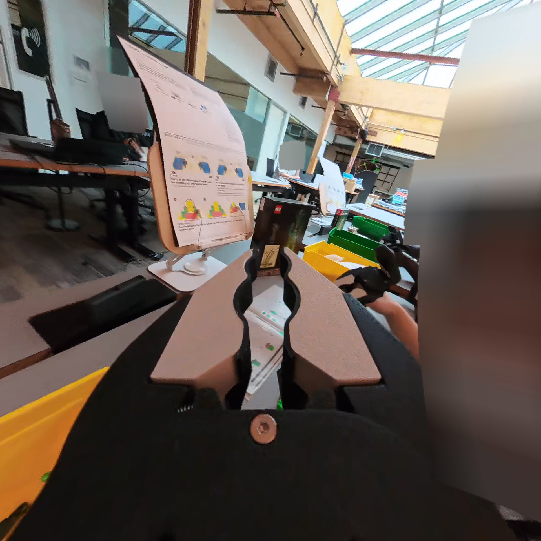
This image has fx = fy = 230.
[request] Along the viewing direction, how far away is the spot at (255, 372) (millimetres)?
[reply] roughly 444mm
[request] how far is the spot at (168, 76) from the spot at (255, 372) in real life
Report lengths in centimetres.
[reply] roughly 67.0cm
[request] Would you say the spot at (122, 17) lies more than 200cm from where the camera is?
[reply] yes
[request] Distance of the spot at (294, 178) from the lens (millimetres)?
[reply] roughly 4833mm
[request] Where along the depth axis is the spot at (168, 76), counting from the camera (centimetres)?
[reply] roughly 51.1cm
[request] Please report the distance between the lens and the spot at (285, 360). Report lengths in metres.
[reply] roughly 0.074m
